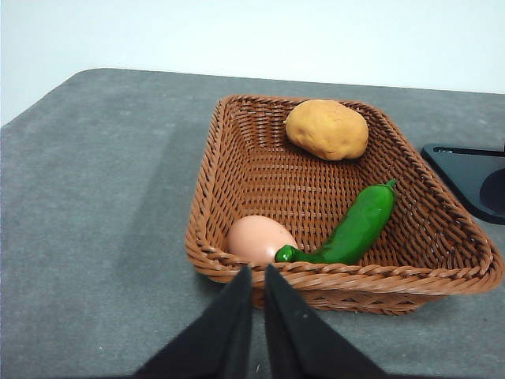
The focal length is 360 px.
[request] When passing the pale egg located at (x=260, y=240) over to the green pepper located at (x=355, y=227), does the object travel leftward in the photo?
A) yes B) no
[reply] B) no
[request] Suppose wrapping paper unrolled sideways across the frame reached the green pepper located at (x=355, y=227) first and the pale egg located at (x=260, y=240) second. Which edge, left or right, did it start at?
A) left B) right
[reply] B) right
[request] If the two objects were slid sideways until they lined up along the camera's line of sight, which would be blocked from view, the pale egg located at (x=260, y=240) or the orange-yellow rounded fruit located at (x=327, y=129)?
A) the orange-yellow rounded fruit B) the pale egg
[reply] A) the orange-yellow rounded fruit
